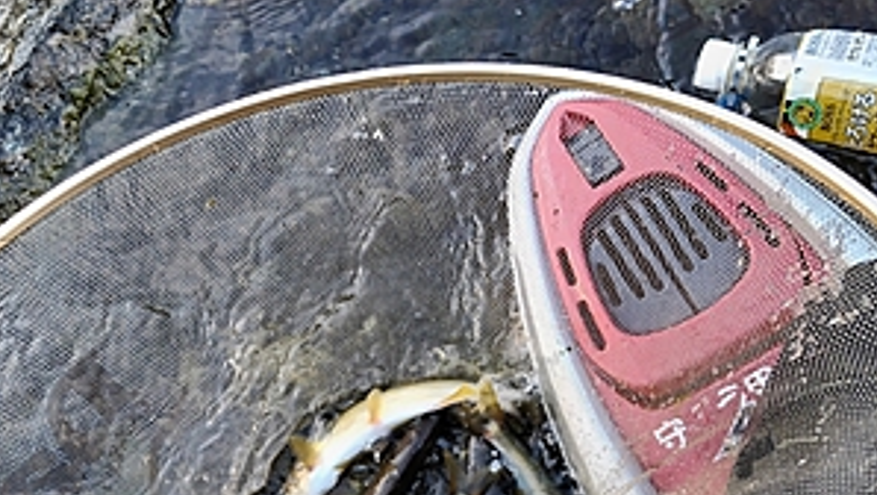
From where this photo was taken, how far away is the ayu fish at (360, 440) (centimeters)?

102.8 centimeters

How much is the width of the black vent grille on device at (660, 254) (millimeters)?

74 millimeters

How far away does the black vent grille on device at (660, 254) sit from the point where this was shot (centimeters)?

93.6 centimeters

